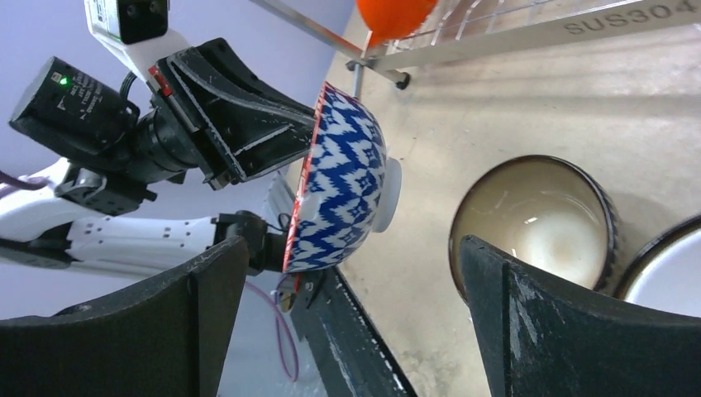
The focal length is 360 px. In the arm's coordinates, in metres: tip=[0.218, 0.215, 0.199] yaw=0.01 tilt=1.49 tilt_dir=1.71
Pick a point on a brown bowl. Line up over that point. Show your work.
Brown bowl: pixel (536, 208)
Going straight down, the gripper lands at: (590, 301)
Error right in the image ≈ -0.009 m
Error up in the image ≈ 0.070 m
Image right, in the arm's axes = (cos(yaw), sin(yaw)) = (cos(0.01), sin(0.01)) = (1.000, 0.010)
Image up, in the arm's axes = (-sin(yaw), cos(yaw)) = (-0.010, 1.000)
Move = error right × image right + error up × image up = -0.009 × (1.000, 0.010) + 0.070 × (-0.010, 1.000) = (-0.010, 0.070) m
Goal = tip + move = (0.218, 0.215) + (-0.010, 0.070) = (0.208, 0.285) m
Length of the move = √((-0.010)² + 0.070²) = 0.071 m
Lined up before the move (within 0.02 m)? 0.071 ≥ 0.02, so no
